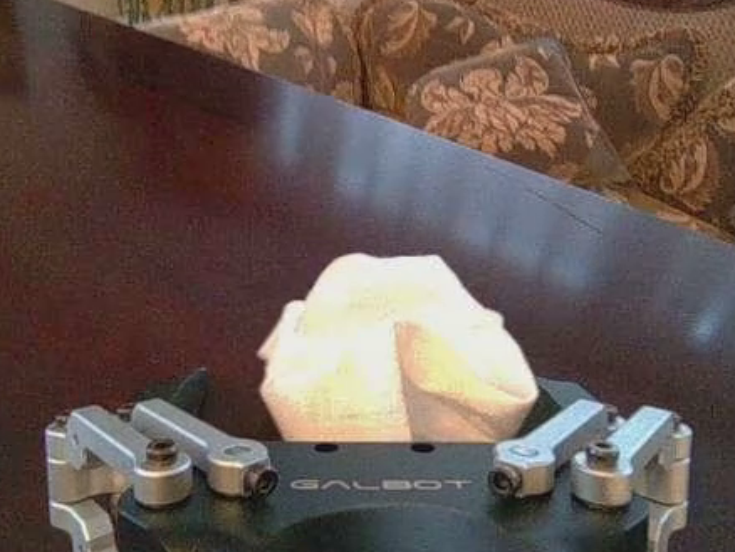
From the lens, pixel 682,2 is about 4 ft away.
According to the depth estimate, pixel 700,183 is 4 ft from the camera.
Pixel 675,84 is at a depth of 4 ft.
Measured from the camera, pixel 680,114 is 4 ft away.
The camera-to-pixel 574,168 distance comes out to 4 ft.
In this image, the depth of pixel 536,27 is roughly 4 ft.
